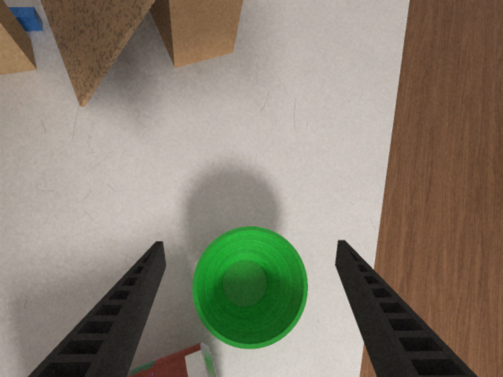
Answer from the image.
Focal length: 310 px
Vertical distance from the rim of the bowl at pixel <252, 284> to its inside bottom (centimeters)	3.1
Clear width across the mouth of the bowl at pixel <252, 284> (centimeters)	7.6
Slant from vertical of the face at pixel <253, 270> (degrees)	90
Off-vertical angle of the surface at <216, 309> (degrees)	34
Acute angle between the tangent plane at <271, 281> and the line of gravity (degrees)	35
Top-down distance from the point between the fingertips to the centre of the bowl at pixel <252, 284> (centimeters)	2.2
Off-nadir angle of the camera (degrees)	18
